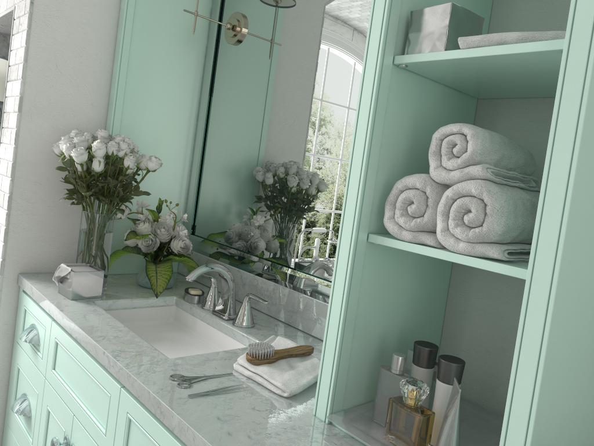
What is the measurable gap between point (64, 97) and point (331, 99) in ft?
3.80

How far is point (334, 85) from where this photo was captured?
6.16 feet

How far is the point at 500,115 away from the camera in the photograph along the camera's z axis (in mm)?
1401

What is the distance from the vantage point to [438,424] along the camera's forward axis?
3.68 feet

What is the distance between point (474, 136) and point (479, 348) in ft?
2.15

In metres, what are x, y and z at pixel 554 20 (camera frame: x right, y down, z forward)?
(0.66, -0.46, 1.31)

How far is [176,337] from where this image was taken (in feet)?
6.44

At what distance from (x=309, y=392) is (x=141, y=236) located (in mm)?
1070

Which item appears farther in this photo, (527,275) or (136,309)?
(136,309)

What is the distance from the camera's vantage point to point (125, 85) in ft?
7.50

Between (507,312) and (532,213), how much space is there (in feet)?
1.26

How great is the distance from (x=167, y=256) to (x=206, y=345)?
0.50 m

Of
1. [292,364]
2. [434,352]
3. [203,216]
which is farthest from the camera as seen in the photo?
[203,216]

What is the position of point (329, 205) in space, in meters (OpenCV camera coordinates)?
(0.12, 0.02, 1.85)

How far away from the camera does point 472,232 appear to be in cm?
101

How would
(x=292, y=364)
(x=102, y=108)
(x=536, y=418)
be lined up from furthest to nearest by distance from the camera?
(x=102, y=108)
(x=292, y=364)
(x=536, y=418)

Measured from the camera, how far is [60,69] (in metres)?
2.16

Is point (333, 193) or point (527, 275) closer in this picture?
point (527, 275)

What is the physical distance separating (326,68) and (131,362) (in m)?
1.20

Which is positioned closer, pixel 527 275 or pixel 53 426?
pixel 527 275

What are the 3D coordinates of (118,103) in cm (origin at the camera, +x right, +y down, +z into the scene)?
(-79, -43, 227)

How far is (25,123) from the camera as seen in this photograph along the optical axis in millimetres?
2098

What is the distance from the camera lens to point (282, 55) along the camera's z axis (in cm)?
211
